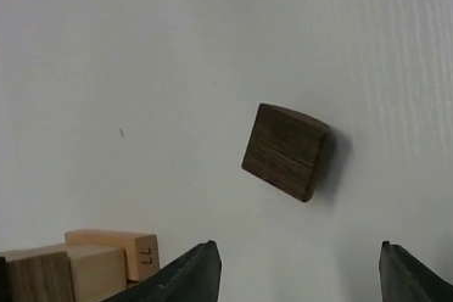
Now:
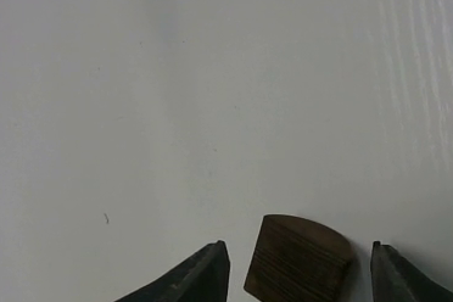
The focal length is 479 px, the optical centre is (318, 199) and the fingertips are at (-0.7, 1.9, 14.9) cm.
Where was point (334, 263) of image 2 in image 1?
[315, 135]
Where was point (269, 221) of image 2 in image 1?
[264, 107]
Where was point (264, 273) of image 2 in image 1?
[259, 151]
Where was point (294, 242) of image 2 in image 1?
[284, 122]
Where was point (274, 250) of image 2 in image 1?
[267, 129]
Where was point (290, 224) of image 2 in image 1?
[282, 110]
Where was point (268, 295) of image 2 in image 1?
[261, 169]
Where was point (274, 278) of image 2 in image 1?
[267, 154]
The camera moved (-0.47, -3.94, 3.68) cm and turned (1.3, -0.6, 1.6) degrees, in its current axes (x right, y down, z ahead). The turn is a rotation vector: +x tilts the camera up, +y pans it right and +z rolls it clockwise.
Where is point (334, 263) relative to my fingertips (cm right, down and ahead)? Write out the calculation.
In image 1: (315, 135)
Lens distortion: small
With the camera's turn undone = (315, 135) rotated by (-1.3, 0.6, -1.6) degrees = (318, 146)
Disparity in y = 146 - 263 = -117 px
Pixels from centre = 146 - 199 = -53 px
Depth = (focal length · move down - pixels from centre · move ahead) / disparity = (479 · (-3.94) - (-53) · 3.68) / (-117) = (-1887.26 - (-195.04)) / (-117) = -1692.22 / (-117) = 14.5 cm
Right of the camera = (x - centre x) · depth / focal length = (334 - 318) · 14.5 / 479 = 0.5 cm
Down from the camera = (y - centre y) · depth / focal length = (263 - 199) · 14.5 / 479 = 1.9 cm
Offset = (right, down, depth) - fingertips = (0.5, 1.9, 14.5) - (-0.7, 1.9, 14.9) = (1.2, 0.0, -0.4) cm
Between the fingers? yes
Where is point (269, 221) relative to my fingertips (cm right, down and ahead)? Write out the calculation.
In image 1: (264, 107)
Lens distortion: small
With the camera's turn undone = (264, 107) rotated by (-1.3, 0.6, -1.6) degrees = (267, 120)
Disparity in y = 120 - 221 = -101 px
Pixels from centre = 120 - 199 = -79 px
Depth = (focal length · move down - pixels from centre · move ahead) / disparity = (479 · (-3.94) - (-79) · 3.68) / (-101) = (-1887.26 - (-290.72)) / (-101) = -1596.54 / (-101) = 15.8 cm
Right of the camera = (x - centre x) · depth / focal length = (269 - 318) · 15.8 / 479 = -1.6 cm
Down from the camera = (y - centre y) · depth / focal length = (221 - 199) · 15.8 / 479 = 0.7 cm
Offset = (right, down, depth) - fingertips = (-1.6, 0.7, 15.8) - (-0.7, 1.9, 14.9) = (-0.9, -1.2, 0.9) cm
Between the fingers? maybe
